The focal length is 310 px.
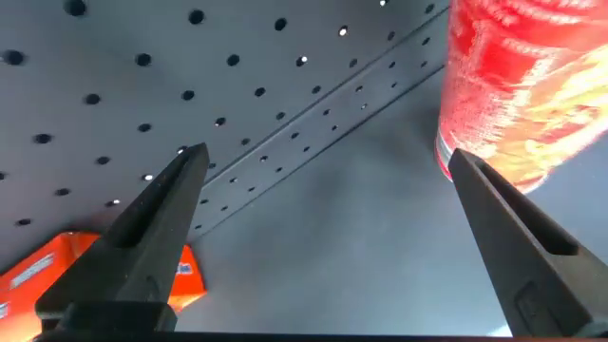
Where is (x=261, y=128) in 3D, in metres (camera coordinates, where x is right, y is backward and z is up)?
(-0.025, -0.182, 0.029)

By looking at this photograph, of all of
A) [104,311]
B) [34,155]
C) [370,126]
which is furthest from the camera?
[370,126]

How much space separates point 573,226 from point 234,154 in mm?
201

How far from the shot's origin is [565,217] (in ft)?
0.593

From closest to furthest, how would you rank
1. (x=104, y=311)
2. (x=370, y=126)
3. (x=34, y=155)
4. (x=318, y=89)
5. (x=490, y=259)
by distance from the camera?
(x=104, y=311)
(x=490, y=259)
(x=34, y=155)
(x=318, y=89)
(x=370, y=126)

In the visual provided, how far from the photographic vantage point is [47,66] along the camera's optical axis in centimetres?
10.1

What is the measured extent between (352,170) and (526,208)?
0.444 ft

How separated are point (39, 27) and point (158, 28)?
34 millimetres

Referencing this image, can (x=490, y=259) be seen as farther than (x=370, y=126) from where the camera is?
No

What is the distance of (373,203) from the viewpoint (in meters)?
0.211

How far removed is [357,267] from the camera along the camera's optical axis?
0.662ft

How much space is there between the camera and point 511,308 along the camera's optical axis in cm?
8.8

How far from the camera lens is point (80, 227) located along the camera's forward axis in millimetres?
168

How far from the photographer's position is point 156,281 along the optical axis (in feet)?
0.279

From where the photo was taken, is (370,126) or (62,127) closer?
(62,127)

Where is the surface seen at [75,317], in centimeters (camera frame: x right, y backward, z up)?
(-4.6, -6.2, -2.8)

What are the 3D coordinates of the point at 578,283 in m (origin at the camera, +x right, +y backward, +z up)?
(0.060, -0.069, -0.023)

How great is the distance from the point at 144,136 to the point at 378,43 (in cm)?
13.1

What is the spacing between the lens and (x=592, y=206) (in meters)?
0.180

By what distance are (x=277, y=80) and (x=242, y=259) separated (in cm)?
13.1

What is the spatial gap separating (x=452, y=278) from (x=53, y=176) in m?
0.213

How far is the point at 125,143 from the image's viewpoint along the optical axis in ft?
0.465

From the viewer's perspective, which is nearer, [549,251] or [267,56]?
[549,251]
